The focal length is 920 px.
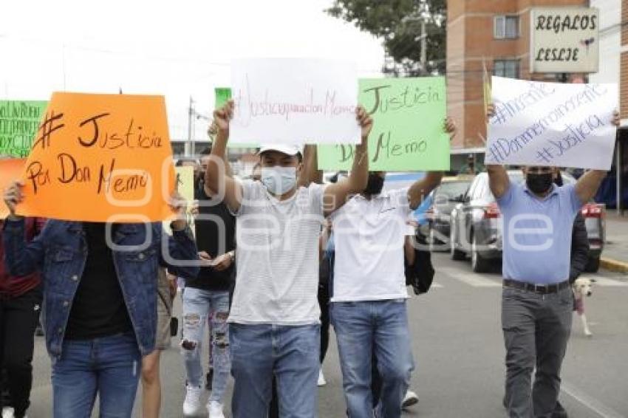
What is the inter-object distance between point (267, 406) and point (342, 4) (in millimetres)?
54845

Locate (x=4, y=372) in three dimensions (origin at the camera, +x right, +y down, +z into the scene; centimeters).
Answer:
(-214, 113, 634)

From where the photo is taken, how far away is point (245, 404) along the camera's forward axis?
4.51 m

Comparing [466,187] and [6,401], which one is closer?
[6,401]

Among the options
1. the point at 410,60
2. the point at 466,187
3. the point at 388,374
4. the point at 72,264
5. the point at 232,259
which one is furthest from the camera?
the point at 410,60

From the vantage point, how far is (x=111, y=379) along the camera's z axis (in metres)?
4.14

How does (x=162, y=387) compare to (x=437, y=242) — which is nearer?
(x=162, y=387)

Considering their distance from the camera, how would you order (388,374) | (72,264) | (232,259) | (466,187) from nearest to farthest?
1. (72,264)
2. (388,374)
3. (232,259)
4. (466,187)

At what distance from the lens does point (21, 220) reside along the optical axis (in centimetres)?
402

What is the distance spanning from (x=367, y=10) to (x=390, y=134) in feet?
173

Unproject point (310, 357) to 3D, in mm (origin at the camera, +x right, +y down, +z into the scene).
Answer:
(-16, 721, 4469)

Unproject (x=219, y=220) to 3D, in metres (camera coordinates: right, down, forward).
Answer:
(-0.68, 0.08, 6.64)

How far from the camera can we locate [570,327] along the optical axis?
19.2 feet

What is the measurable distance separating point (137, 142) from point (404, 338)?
85.3 inches

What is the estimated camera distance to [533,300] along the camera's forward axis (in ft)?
18.7

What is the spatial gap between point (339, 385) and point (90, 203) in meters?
3.94

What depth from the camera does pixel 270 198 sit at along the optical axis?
180 inches

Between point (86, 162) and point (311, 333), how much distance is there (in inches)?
53.2

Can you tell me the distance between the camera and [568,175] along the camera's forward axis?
54.4ft

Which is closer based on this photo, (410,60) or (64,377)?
(64,377)

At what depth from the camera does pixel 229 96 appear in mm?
5434

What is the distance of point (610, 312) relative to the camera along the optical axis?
11.4 meters

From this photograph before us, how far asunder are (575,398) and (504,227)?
1974mm
